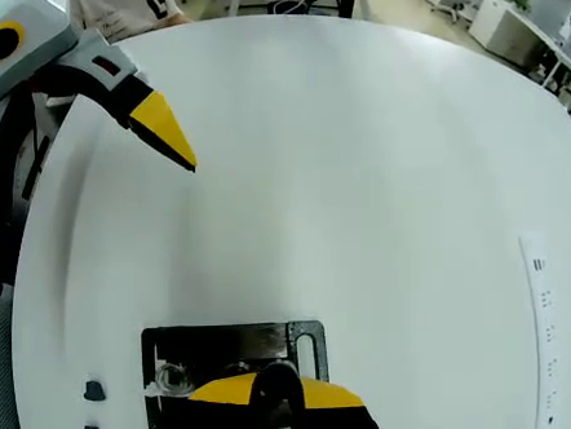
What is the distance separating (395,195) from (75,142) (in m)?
0.372

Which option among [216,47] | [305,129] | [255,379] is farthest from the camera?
[216,47]

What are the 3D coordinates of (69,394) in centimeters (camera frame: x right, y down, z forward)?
(-18.8, 15.2, 14.1)

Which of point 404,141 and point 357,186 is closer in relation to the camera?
point 357,186

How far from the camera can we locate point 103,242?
207 millimetres

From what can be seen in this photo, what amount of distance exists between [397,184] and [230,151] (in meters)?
0.162

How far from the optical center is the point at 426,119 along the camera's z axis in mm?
296

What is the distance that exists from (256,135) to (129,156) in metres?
0.135

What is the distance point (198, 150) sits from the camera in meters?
0.253

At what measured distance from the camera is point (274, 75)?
0.312 m

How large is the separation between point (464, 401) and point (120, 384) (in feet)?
0.957

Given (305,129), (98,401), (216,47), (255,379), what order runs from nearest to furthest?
(255,379) → (98,401) → (305,129) → (216,47)

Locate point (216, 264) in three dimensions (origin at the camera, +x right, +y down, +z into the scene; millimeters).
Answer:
(-53, 38, 204)

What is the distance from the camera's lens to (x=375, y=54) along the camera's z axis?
358mm

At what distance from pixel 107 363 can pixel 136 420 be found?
0.171 feet

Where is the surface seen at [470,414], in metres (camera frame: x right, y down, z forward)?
(0.172, 0.170, 0.152)

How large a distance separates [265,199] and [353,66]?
24.8cm

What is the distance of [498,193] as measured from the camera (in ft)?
0.844

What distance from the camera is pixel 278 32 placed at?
37.2 centimetres

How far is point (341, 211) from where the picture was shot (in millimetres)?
231

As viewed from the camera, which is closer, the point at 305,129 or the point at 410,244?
the point at 410,244

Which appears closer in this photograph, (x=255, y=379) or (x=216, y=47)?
(x=255, y=379)

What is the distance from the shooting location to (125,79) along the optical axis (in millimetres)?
122
